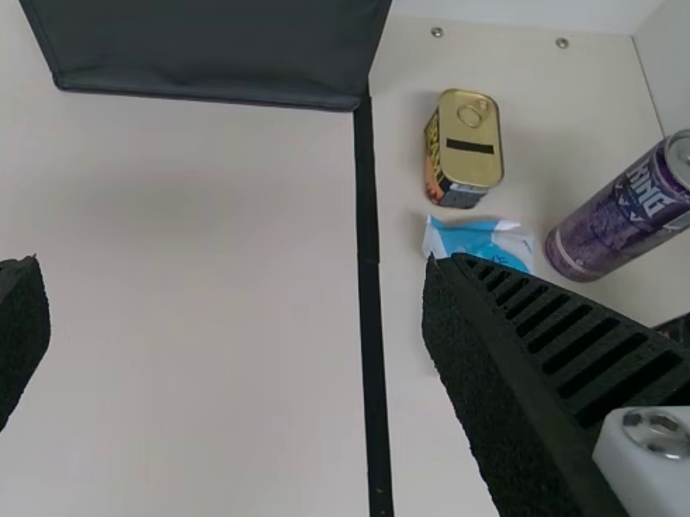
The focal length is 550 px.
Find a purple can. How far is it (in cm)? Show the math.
Position in the image: (672, 187)
Edges: (620, 174), (662, 242)
Apparent span = sqrt((662 - 620)**2 + (242 - 174)**2) = 80 px
True span ~ 5.6 cm
Distance = focal length * true span / apparent span = 550 * 5.6 / 80 = 38.5 cm
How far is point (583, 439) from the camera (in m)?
0.066
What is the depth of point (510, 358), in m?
0.080
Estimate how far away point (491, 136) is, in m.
0.485
